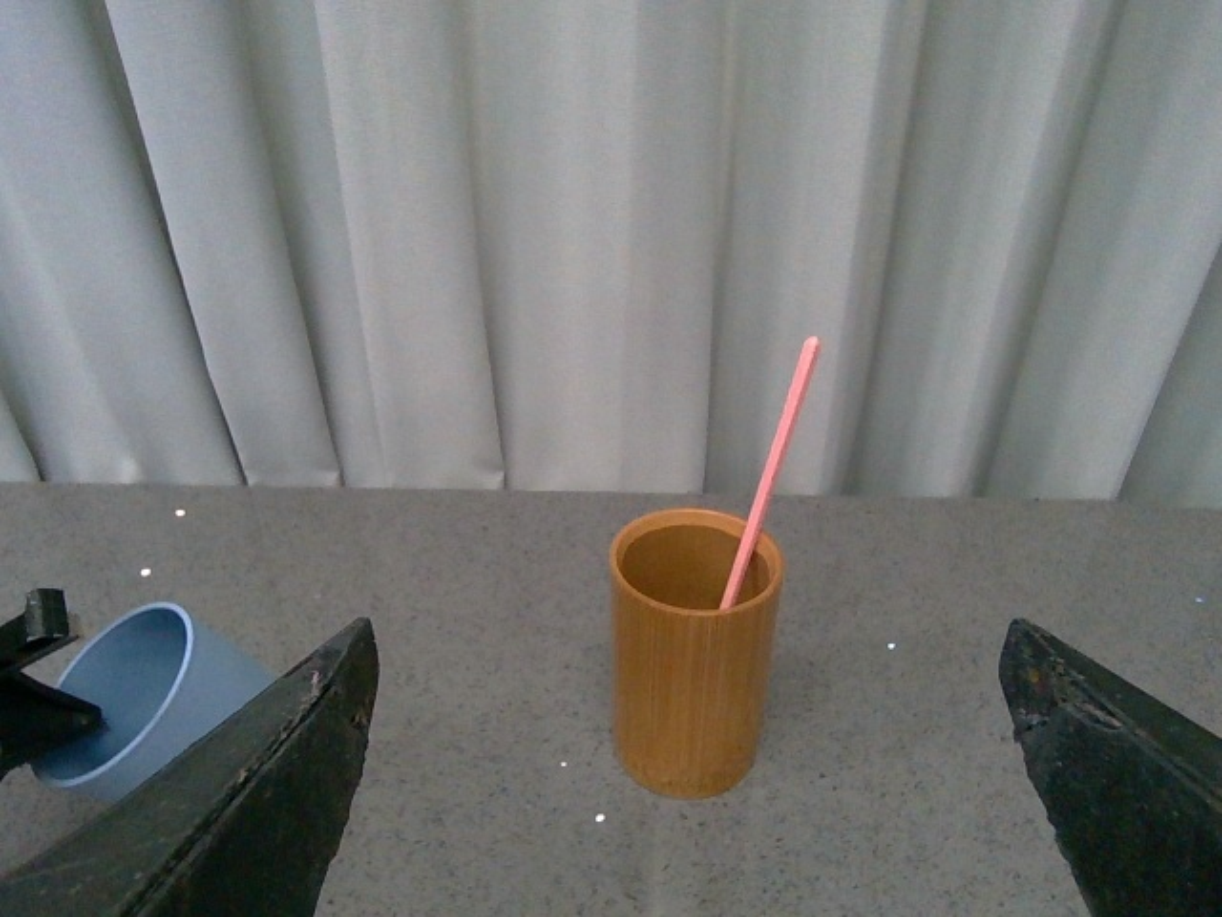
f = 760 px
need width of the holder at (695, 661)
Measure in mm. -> 74
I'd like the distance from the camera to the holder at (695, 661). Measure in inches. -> 13.6
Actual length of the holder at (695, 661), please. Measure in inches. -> 5.8
